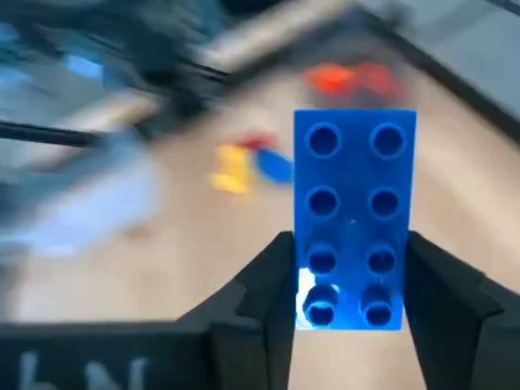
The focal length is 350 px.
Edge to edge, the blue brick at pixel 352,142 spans 3.1 centimeters.
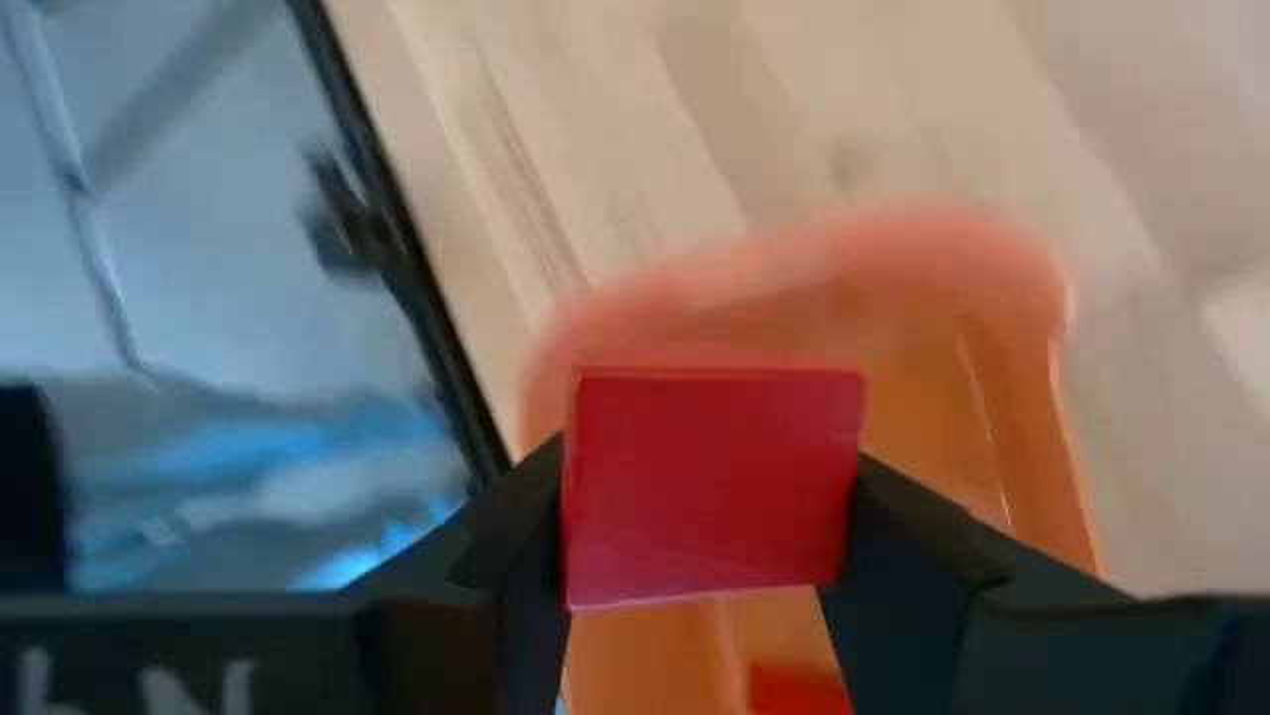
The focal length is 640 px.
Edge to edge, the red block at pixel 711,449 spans 3.9 centimeters.
